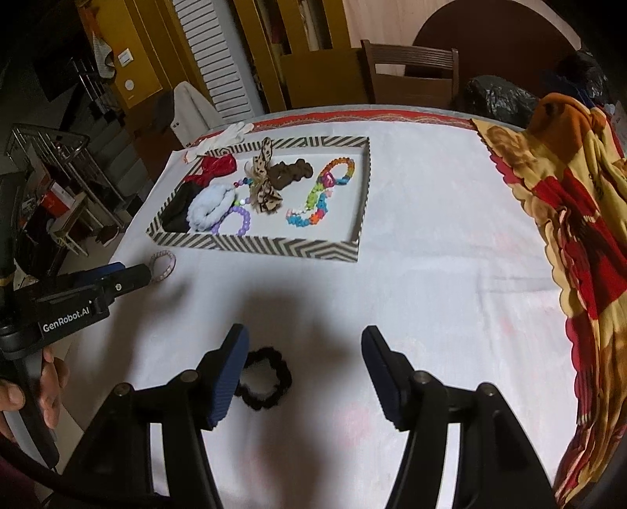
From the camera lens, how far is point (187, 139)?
3.002 feet

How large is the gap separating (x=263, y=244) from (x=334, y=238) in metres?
0.09

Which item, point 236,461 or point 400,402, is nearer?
point 400,402

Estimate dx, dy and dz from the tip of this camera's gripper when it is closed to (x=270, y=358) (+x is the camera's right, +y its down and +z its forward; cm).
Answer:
(-3.2, 5.1, 9.0)

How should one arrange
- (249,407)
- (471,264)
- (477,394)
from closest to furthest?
1. (477,394)
2. (249,407)
3. (471,264)

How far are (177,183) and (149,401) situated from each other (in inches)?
20.57

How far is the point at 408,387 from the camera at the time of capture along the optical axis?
70mm

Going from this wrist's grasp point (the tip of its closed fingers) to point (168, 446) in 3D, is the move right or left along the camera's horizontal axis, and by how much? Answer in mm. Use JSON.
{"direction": "left", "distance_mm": 37}

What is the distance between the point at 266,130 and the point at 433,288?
19.79 inches

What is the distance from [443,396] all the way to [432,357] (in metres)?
0.16

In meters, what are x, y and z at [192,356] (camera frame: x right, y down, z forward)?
(-0.126, 0.100, 0.240)

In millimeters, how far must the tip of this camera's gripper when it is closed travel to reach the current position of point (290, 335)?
110

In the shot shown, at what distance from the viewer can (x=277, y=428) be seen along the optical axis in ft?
0.61

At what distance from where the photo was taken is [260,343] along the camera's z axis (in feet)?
0.77

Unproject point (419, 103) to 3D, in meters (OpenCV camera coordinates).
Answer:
(0.460, -0.648, 0.701)

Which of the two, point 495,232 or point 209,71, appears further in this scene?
point 209,71

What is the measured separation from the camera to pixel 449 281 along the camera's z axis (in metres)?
0.23

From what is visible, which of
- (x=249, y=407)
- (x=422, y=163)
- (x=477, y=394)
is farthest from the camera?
(x=422, y=163)

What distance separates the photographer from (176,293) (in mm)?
292

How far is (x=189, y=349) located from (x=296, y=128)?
1.617 ft

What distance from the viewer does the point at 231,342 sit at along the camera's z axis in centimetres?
9.8

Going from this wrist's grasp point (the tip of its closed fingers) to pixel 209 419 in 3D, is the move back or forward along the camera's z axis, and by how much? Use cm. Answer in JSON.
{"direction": "back", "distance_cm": 6.7}

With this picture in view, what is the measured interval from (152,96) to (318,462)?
1410 millimetres

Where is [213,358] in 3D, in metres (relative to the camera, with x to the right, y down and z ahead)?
(-0.036, 0.036, 0.087)

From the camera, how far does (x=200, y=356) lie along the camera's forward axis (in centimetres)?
23.7

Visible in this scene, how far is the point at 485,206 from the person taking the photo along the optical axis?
0.885 feet

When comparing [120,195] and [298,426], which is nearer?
[298,426]
